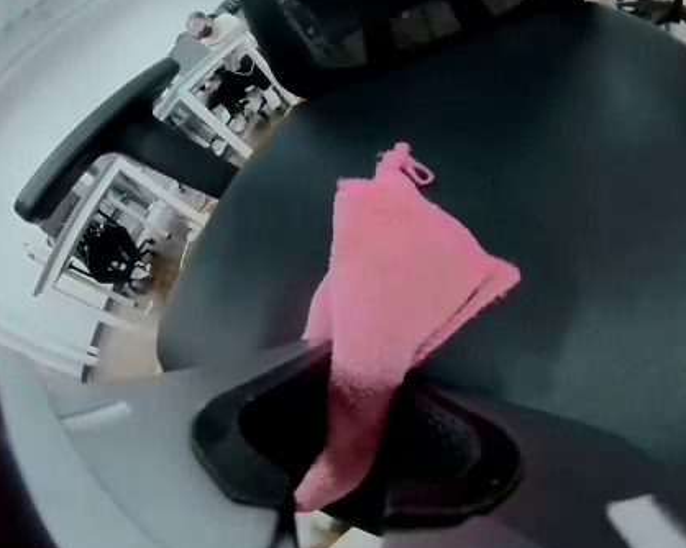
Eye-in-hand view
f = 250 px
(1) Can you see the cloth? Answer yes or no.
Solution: yes
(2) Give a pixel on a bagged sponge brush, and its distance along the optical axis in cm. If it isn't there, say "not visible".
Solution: not visible
